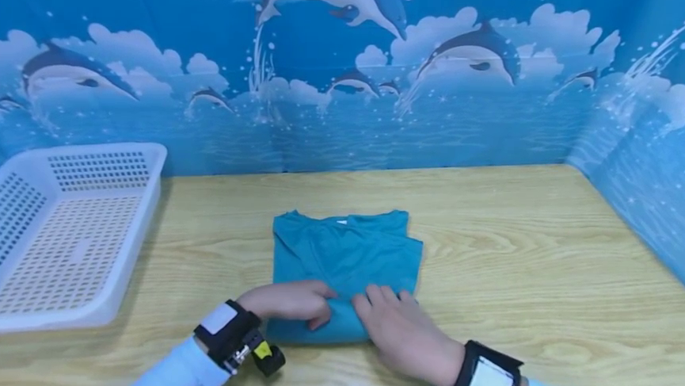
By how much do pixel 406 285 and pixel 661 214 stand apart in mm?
393

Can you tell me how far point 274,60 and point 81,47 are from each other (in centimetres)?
26.4

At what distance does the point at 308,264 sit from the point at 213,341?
20.0cm

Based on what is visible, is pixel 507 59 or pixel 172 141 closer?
pixel 507 59

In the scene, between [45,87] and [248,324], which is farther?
[45,87]

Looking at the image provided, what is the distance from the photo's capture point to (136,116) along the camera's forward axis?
58.9cm

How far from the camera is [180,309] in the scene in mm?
518

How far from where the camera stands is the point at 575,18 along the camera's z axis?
505 millimetres

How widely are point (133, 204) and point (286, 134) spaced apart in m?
0.308

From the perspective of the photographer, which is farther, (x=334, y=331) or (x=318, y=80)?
(x=318, y=80)

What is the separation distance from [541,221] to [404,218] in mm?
237

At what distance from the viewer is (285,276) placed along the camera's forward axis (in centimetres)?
55.7

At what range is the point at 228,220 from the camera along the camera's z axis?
635 millimetres

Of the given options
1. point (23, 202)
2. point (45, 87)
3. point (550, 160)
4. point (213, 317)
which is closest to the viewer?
point (213, 317)

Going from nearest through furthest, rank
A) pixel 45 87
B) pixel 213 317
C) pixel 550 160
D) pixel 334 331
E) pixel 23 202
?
pixel 213 317 < pixel 334 331 < pixel 45 87 < pixel 23 202 < pixel 550 160

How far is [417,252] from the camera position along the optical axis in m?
0.575

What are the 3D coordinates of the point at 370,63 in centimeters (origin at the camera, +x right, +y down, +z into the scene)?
(4.0, -20.6, 52.7)

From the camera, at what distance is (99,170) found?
2.144 feet

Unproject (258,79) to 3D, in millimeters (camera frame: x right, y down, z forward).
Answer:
(-128, -191, 551)

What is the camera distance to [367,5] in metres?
0.458

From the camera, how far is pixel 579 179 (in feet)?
2.467

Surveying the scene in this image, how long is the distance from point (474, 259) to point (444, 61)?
0.333m

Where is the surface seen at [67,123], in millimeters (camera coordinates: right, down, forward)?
(-453, -125, 585)
